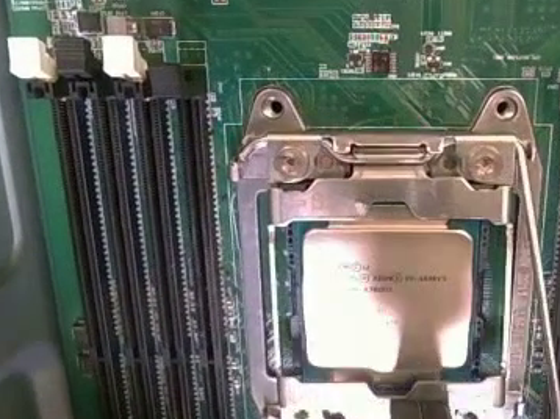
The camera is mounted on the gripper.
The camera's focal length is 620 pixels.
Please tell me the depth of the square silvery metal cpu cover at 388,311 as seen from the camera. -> Approx. 0.153 meters.
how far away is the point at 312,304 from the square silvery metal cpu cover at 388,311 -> Approx. 0.019 meters.
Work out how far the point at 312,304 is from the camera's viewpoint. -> Approx. 0.155 meters.
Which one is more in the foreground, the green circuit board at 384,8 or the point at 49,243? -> The green circuit board at 384,8.
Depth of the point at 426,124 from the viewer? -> Approx. 0.147 meters.
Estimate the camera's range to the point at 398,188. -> Approx. 0.145 meters.
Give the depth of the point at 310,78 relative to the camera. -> Approx. 0.149 meters.
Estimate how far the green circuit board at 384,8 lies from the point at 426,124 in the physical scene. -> Approx. 0.028 meters.
